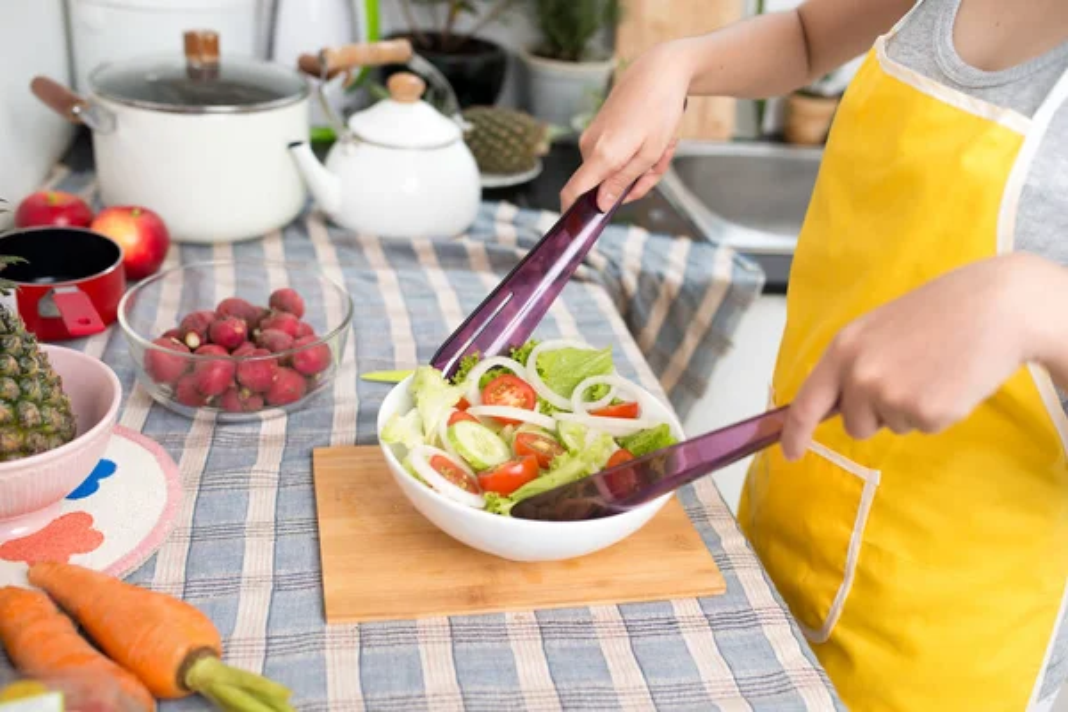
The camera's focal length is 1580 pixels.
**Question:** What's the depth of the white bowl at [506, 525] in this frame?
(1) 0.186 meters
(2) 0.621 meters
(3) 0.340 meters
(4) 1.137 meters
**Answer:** 4

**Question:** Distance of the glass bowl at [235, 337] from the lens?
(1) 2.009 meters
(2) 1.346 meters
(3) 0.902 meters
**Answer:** 2

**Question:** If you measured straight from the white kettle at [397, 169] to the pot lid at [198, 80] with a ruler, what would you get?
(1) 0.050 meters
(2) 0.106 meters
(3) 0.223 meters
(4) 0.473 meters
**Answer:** 3

